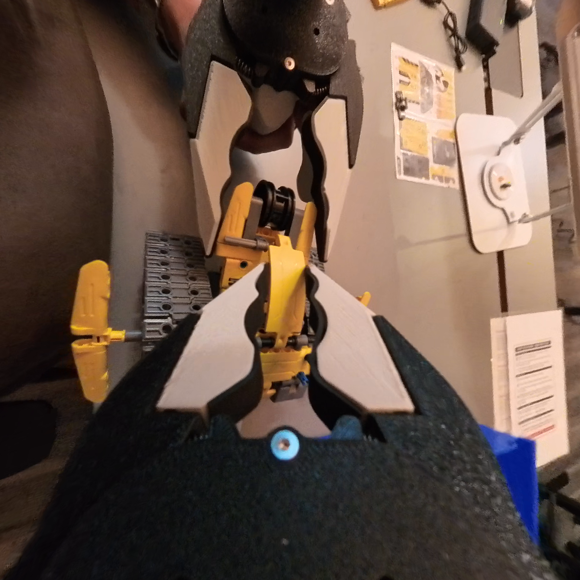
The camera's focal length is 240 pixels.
**Question:** Depth to point x=443, y=204, please. Use centimeters. Answer in JSON.
**Answer:** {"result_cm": 37.7}

**Question:** How far from the paper seen at x=533, y=376 is the printed sheet seen at x=423, y=119? Use centimeters. Answer in JSON.
**Answer:** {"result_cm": 49.3}

**Question:** From the camera, how far is the paper seen at x=533, y=376? Use centimeters. Answer in JSON.
**Answer:** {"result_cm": 45.0}

**Question:** Distance of point x=178, y=106 from camera < 10cm? Answer in JSON.
**Answer:** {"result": false}

**Question:** Estimate how far from the lens the printed sheet seen at x=423, y=119 is. Use centimeters. Answer in JSON.
**Answer:** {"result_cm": 36.6}

**Question:** For this image, determine the depth of point x=214, y=69. Use centimeters. Answer in JSON.
**Answer:** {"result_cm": 12.8}

**Question:** I want to know how far point x=146, y=319 is from the camera. Use centimeters. Answer in JSON.
**Answer:** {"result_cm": 13.3}

**Question:** Is point x=171, y=473 or point x=546, y=423 the nearer one? Answer in JSON.
**Answer:** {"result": "point x=171, y=473"}

